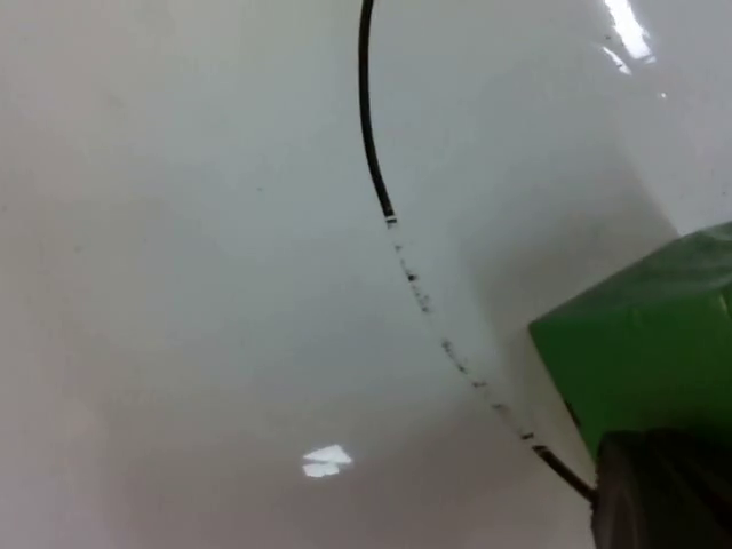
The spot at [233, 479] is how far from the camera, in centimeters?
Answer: 12.8 cm.
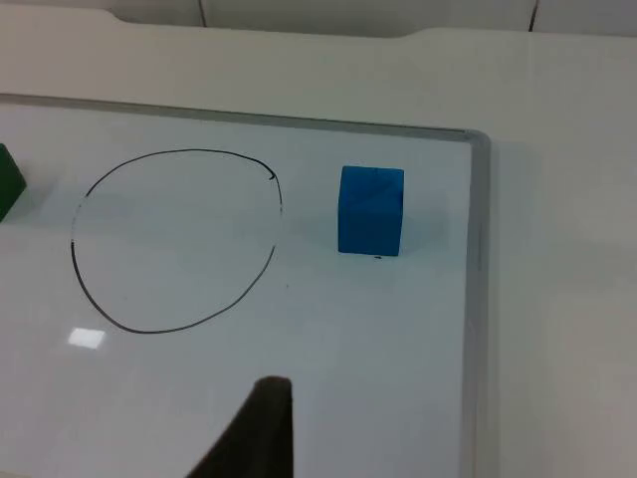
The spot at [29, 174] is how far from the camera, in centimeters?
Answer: 56.5 cm.
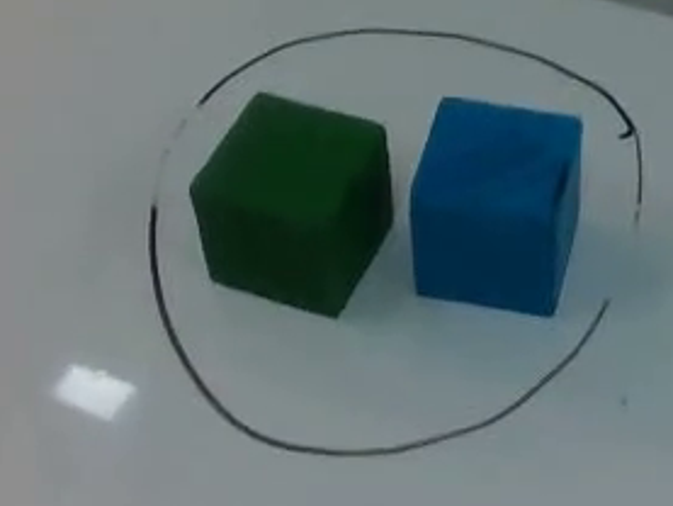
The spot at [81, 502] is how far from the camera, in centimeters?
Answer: 46.4 cm.
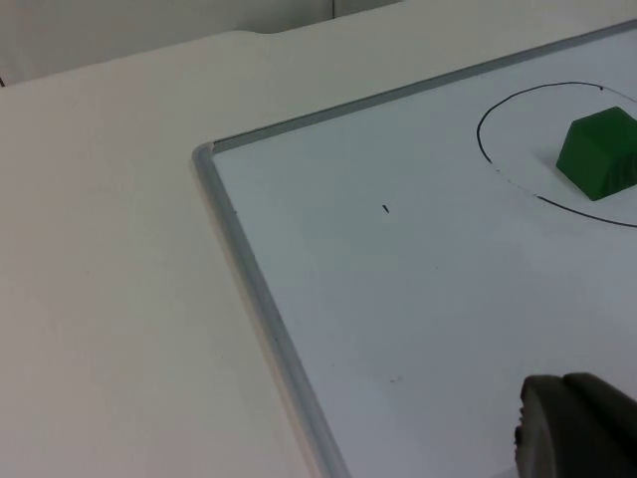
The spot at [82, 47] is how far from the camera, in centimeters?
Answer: 69.0 cm.
